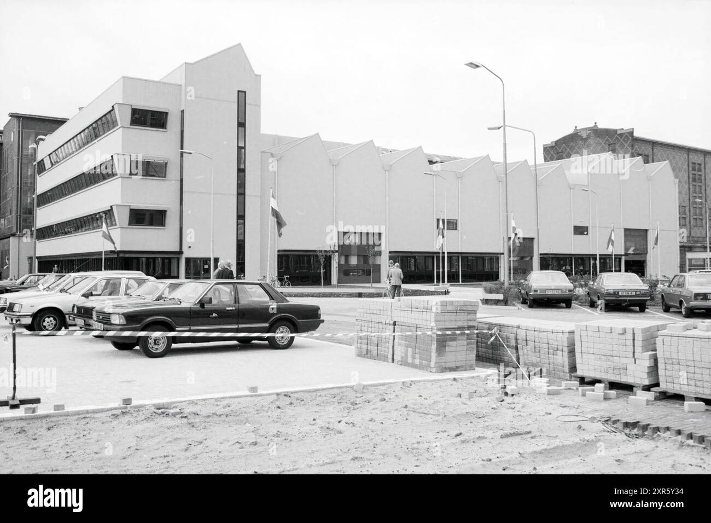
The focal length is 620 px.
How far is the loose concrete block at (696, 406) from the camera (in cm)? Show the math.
Endpoints: (683, 406), (706, 406)
True span ~ 26.2 cm
Span in pixels = 706 - 683 = 23 px
Depth = focal length * true span / span in pixels = 620 * 26.2 / 23 = 706.3 cm
